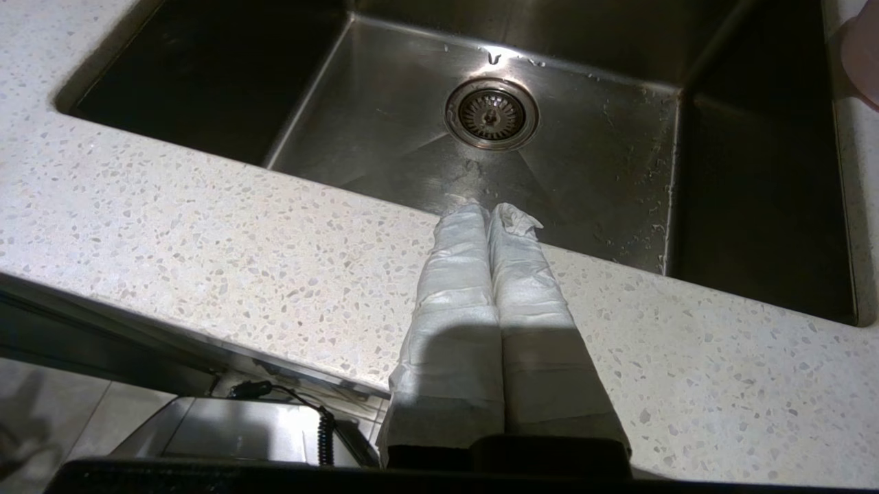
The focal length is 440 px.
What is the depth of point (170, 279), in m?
0.23
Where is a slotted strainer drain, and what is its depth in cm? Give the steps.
Location: (489, 107)
Edges: (446, 114), (536, 114)
Apparent size = 536 - 446 = 90 px
True size ≈ 11.8 cm
Distance from the camera = focal length × true size / apparent size = 440 × 11.8 / 90 = 57.7 cm
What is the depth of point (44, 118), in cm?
26.9
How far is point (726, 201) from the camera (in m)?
0.42
